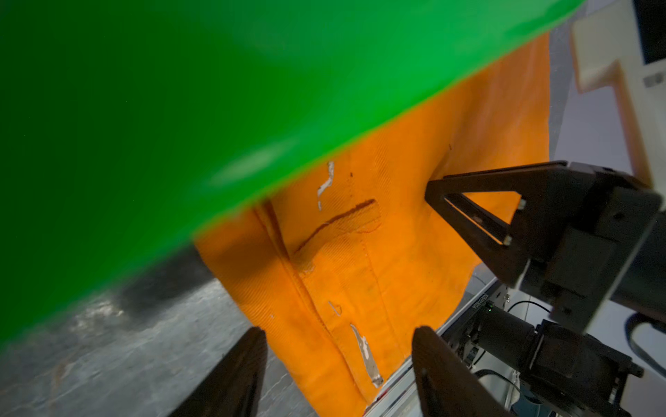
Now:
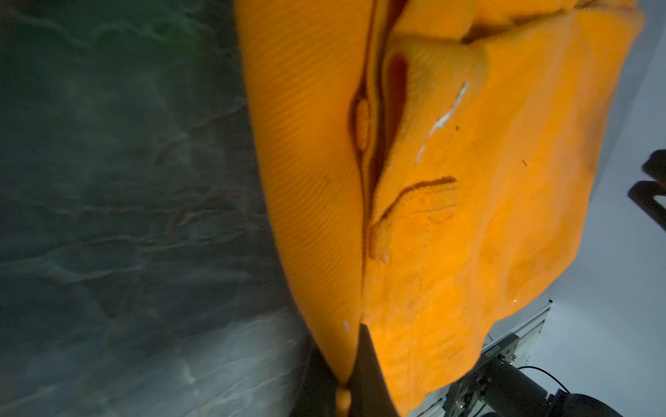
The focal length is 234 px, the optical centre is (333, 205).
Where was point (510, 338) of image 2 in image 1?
[499, 282]
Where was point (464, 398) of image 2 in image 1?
[457, 352]
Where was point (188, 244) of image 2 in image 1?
[79, 385]
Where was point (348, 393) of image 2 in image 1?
on the gripper
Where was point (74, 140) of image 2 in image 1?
out of view
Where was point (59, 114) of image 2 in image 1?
out of view
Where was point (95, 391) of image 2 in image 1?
out of view
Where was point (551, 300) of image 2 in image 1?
hidden
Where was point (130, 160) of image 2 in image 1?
out of view
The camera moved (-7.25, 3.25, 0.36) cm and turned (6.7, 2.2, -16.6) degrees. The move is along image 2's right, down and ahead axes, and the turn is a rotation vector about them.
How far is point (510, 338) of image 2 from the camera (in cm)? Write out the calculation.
Same point in image 1: (499, 282)
Lens distortion: small, but non-square pixels can throw off triangulation
Estimated depth ≈ 35.2 cm
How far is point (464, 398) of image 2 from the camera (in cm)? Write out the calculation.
Same point in image 1: (457, 352)
Lens distortion: small, but non-square pixels can throw off triangulation
Estimated depth ≈ 29.9 cm
